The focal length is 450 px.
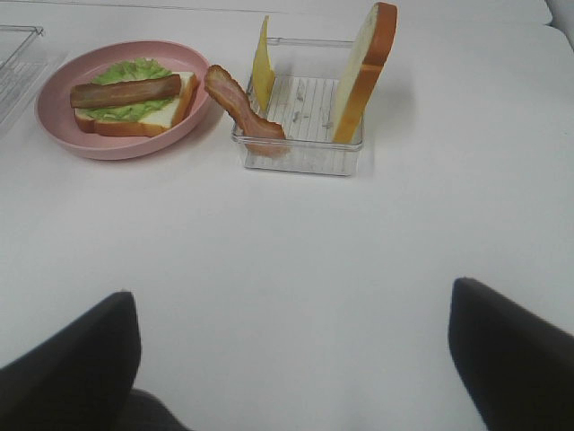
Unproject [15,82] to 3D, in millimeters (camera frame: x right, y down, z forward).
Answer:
(-354, -153, 591)

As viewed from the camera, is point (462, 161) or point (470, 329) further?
point (462, 161)

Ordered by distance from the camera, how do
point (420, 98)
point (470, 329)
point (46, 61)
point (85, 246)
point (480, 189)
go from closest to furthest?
point (470, 329) → point (85, 246) → point (480, 189) → point (420, 98) → point (46, 61)

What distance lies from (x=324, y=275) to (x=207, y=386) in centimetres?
13.1

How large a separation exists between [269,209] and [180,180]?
10.4cm

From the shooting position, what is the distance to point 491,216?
1.418ft

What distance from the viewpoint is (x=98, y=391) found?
96 millimetres

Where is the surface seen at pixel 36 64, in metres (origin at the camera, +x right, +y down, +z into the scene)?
(-0.340, -0.183, 0.615)

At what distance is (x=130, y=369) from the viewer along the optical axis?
0.113 m

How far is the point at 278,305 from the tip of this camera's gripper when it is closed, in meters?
0.265

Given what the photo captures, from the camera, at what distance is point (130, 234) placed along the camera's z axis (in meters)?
0.431

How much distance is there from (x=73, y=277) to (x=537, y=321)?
0.395 metres

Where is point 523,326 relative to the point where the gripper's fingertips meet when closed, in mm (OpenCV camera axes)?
(47, -6, -30)

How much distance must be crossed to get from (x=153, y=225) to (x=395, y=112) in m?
0.306

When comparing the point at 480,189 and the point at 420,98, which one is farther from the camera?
the point at 420,98

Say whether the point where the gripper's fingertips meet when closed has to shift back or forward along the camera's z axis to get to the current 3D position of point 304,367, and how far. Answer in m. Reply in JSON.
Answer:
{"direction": "forward", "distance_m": 0.224}

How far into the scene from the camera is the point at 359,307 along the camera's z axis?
375 millimetres

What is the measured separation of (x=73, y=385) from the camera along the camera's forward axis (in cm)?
8.7

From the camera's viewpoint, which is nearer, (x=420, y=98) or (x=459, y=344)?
(x=459, y=344)

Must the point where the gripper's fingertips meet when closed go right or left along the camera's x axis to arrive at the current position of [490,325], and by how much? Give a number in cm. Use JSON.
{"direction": "right", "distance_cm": 4.4}

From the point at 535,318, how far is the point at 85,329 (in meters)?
0.095

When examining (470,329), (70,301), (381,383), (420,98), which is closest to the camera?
(470,329)

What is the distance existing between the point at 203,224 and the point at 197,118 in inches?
5.56

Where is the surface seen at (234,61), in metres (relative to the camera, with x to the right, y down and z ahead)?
(-0.071, -0.187, 0.611)

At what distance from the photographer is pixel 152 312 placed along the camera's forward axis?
0.379 meters

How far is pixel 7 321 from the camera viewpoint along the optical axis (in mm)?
377

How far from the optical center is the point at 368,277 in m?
0.393
